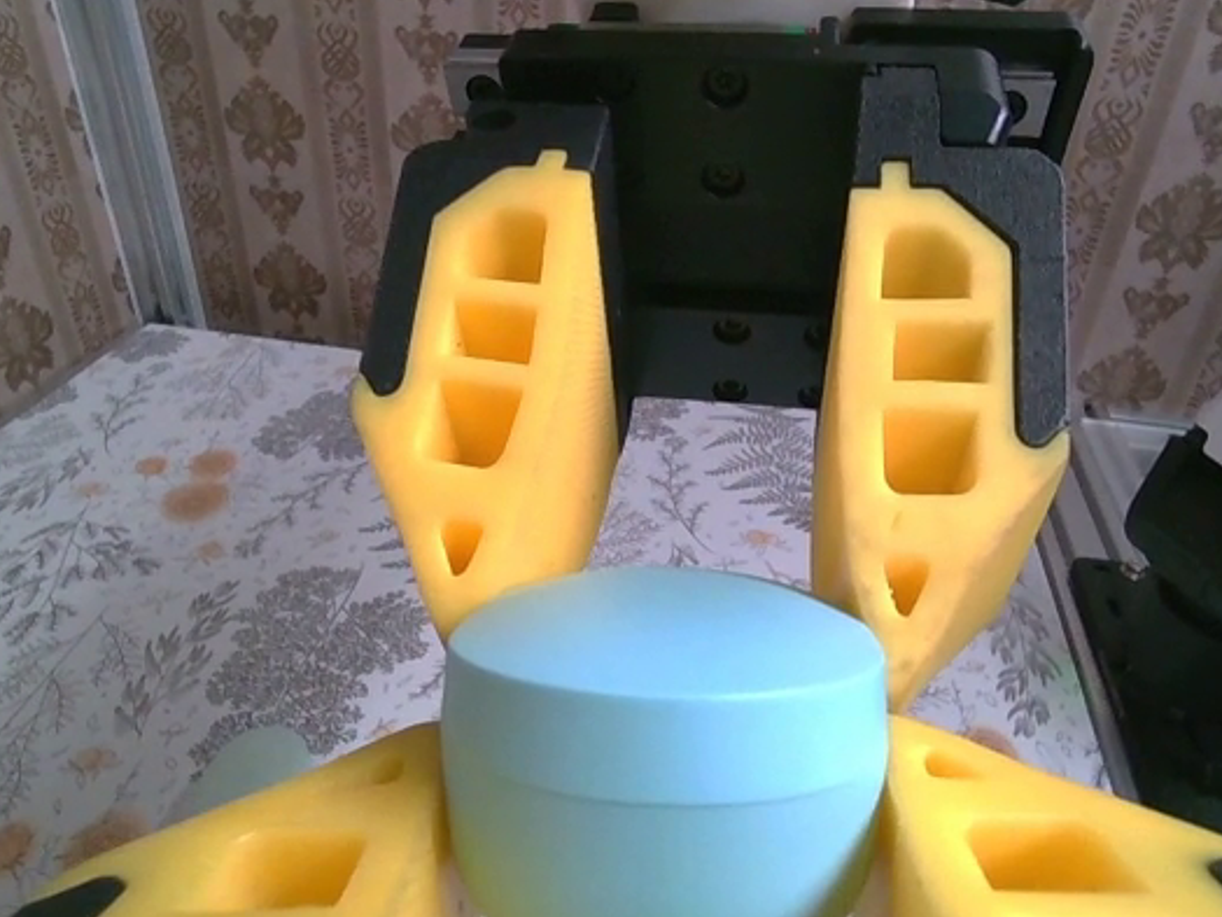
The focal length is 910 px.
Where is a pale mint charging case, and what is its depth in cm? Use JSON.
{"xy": [665, 733], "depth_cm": 6.4}
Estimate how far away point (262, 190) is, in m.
0.757
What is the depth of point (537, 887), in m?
0.068
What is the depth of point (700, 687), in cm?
6.5
